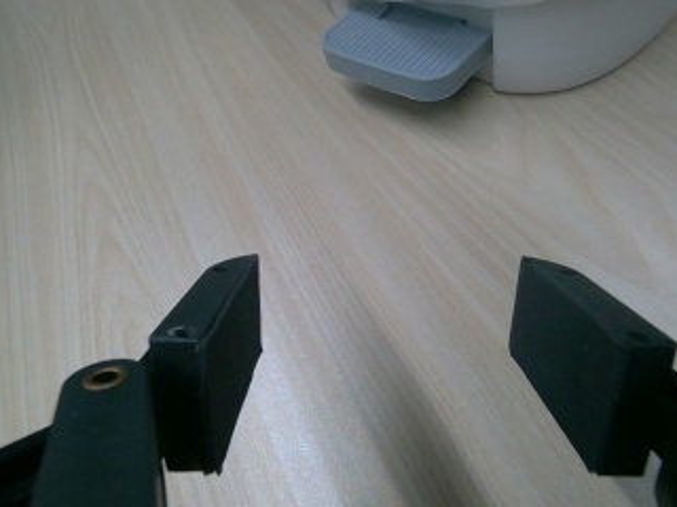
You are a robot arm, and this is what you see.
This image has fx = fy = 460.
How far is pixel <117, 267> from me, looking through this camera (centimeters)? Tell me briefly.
Around 20.3 cm.

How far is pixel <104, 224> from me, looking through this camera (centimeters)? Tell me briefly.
Around 21.8 cm.

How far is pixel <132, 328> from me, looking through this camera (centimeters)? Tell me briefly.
Around 18.4 cm.

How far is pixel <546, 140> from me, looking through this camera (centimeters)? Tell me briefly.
Around 18.4 cm.

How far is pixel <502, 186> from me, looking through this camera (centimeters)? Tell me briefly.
Around 17.7 cm.

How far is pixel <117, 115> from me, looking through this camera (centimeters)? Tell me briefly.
Around 26.1 cm.

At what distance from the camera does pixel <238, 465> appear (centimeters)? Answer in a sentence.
I'd estimate 14.7 cm.

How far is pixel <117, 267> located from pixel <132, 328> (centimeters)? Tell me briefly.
Around 3.4 cm, point to point.

